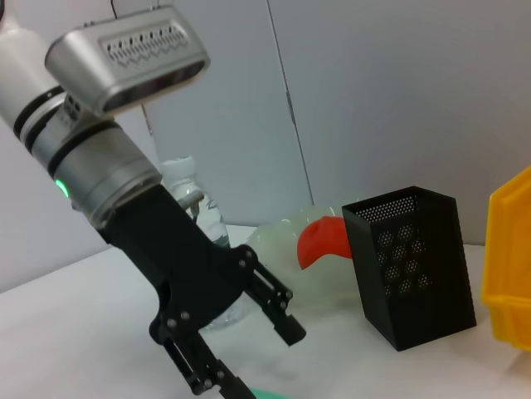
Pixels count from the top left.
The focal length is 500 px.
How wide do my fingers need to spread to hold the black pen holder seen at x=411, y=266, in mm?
94 mm
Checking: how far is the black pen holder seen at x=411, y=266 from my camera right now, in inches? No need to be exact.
15 in
